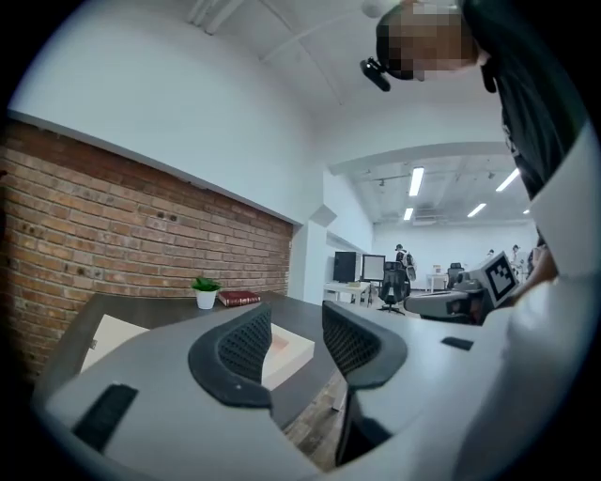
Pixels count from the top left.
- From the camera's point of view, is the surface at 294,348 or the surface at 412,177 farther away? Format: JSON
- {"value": "surface at 412,177"}
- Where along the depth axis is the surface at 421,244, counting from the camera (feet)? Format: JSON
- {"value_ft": 12.9}
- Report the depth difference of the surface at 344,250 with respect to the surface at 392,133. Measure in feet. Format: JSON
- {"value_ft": 5.4}
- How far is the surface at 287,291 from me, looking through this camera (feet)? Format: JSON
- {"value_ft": 4.5}
